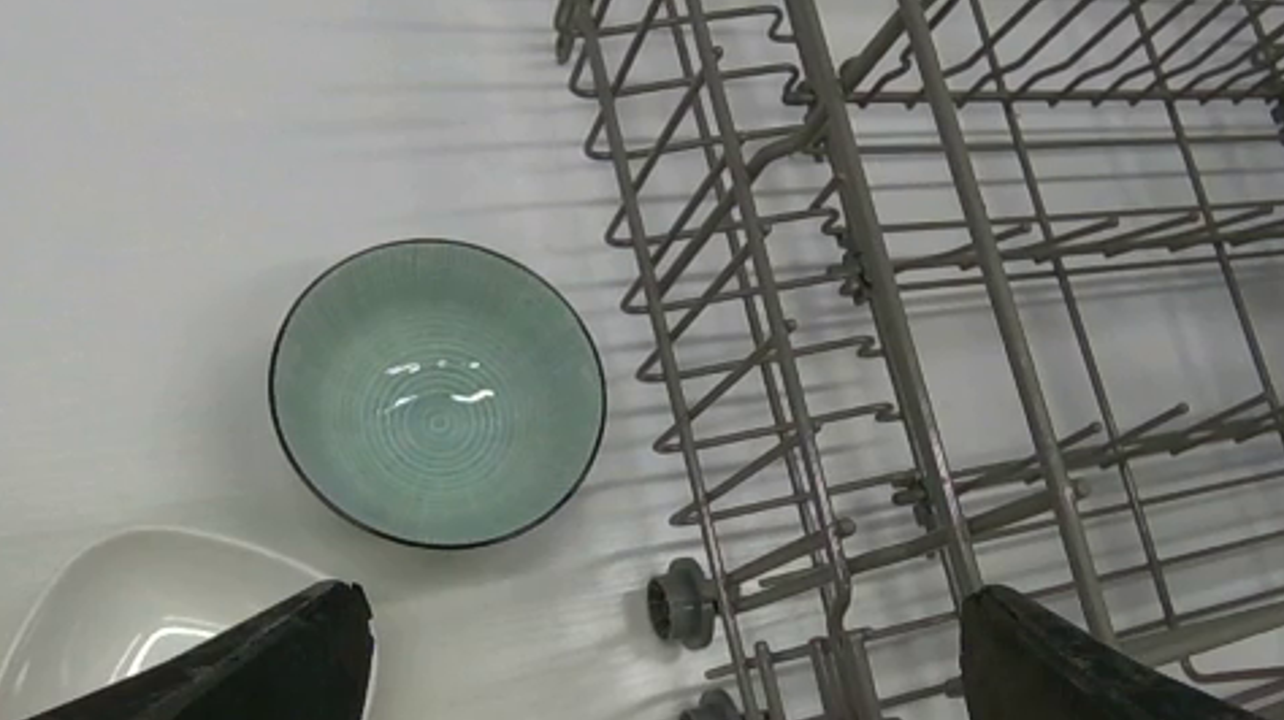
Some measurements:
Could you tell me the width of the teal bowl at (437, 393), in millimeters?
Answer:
113 mm
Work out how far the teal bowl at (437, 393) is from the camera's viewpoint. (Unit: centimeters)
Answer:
39.0 cm
